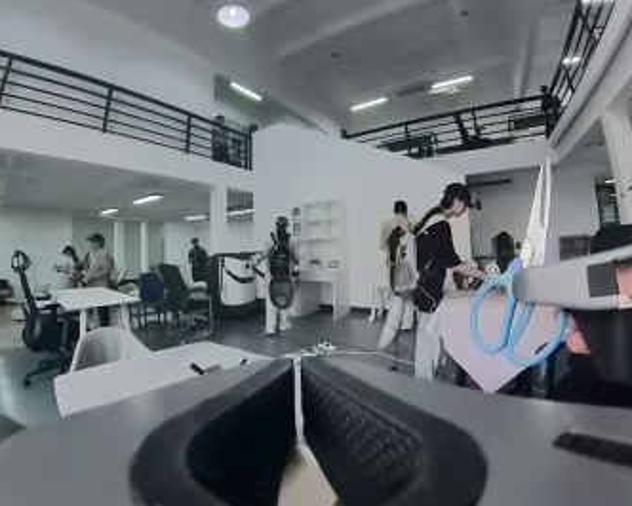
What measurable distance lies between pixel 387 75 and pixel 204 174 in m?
5.197

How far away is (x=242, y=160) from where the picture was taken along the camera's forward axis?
5.426 meters

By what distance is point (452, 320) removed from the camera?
5.054ft

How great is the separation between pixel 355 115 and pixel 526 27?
489.5cm

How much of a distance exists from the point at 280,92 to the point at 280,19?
1.697 metres

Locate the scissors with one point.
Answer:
[509,309]

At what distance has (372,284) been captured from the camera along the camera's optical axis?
4.292 meters

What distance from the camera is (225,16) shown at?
3.409 meters

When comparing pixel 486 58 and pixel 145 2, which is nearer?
pixel 145 2

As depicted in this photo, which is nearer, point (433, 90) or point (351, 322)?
point (351, 322)

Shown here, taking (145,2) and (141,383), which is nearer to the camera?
(141,383)

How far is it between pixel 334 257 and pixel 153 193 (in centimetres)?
353.4

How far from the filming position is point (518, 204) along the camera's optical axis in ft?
15.535

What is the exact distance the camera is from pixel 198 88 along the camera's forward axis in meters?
4.376

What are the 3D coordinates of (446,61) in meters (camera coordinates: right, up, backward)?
(3.220, 4.439, -5.649)

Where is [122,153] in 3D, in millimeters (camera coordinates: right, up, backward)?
(-2678, 1332, -3296)

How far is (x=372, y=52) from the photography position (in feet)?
18.006

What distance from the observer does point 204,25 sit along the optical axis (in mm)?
4143
